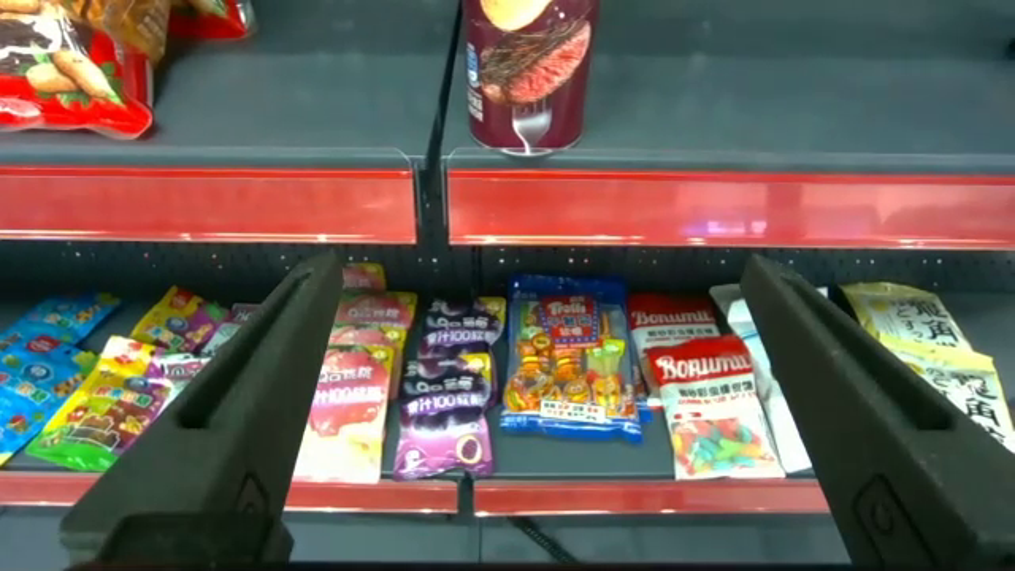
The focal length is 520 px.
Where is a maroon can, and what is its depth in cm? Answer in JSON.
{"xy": [527, 34], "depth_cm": 23.0}
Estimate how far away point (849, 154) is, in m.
0.271
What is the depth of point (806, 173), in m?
0.266
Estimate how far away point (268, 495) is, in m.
0.085
